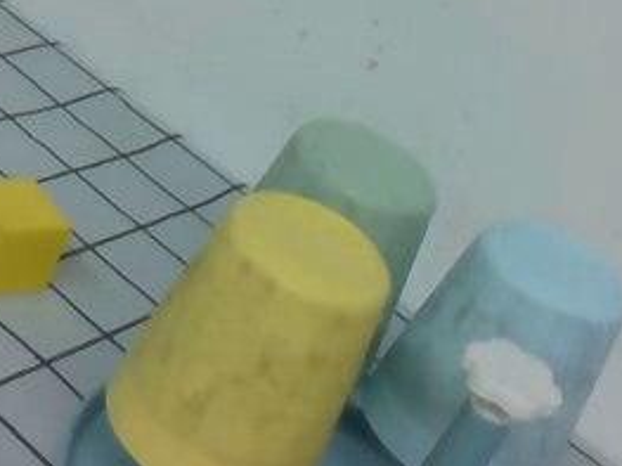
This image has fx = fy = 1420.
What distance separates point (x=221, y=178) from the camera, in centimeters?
66.5 centimeters.
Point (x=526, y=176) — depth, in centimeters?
60.5 centimeters.
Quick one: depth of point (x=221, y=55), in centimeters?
66.5 centimeters.
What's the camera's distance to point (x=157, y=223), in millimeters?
610 millimeters.
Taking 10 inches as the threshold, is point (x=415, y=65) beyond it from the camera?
Yes.
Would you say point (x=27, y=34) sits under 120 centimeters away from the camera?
Yes.
